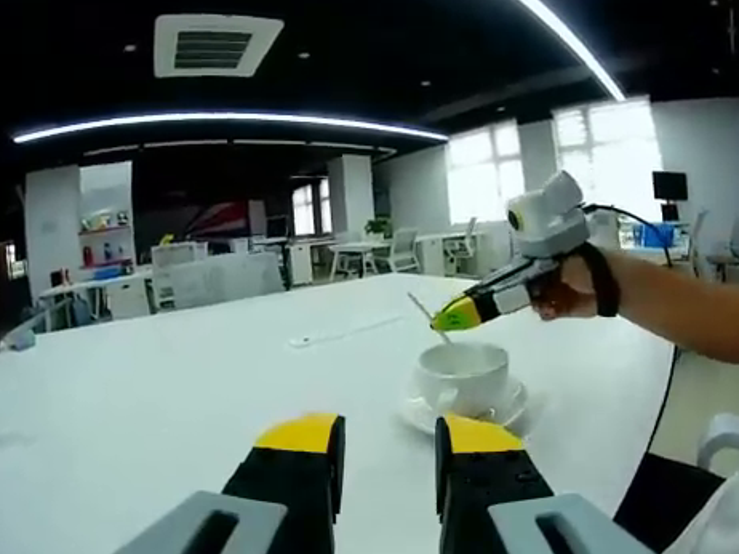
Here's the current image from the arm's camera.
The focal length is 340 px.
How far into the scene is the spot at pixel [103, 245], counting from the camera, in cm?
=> Around 294.4 cm.
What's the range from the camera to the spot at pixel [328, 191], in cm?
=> Roughly 603.1 cm from the viewpoint.
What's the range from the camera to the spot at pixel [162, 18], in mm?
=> Roughly 1366 mm.
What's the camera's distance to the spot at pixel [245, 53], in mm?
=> Depth: 2121 mm.
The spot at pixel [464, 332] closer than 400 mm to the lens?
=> No
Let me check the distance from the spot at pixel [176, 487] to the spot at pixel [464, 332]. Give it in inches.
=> About 21.3 in, straight-line.
